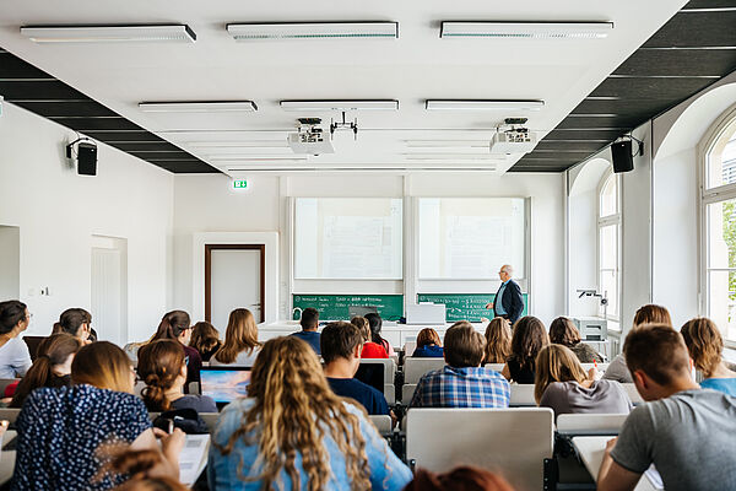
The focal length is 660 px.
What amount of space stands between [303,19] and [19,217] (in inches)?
161

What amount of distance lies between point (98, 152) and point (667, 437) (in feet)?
25.7

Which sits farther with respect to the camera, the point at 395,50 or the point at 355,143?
the point at 355,143

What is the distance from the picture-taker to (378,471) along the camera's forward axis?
6.09 ft

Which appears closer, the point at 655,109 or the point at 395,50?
the point at 395,50

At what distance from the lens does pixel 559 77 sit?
5.17 meters

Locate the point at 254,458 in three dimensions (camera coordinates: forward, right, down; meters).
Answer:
(1.75, -0.30, 0.56)

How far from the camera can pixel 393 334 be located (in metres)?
8.98

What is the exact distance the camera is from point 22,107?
21.5ft

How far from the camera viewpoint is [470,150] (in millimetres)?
8188

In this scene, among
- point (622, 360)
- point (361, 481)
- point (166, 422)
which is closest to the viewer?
point (361, 481)

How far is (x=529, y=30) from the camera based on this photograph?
158 inches

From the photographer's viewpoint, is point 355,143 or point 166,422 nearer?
point 166,422

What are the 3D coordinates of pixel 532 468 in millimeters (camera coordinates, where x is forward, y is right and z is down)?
(2750, 686, 926)

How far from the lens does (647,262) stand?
718 centimetres

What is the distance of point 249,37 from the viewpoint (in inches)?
162

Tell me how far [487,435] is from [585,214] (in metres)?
8.21

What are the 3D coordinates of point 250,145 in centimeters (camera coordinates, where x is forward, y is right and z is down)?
(783, -139, -118)

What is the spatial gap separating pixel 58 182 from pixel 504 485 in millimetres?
7319

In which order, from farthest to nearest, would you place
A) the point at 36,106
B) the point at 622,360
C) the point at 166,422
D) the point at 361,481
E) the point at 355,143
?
1. the point at 355,143
2. the point at 36,106
3. the point at 622,360
4. the point at 166,422
5. the point at 361,481

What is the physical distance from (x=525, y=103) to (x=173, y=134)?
12.4ft

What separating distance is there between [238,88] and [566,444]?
12.7 feet

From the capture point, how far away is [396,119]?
6.57 metres
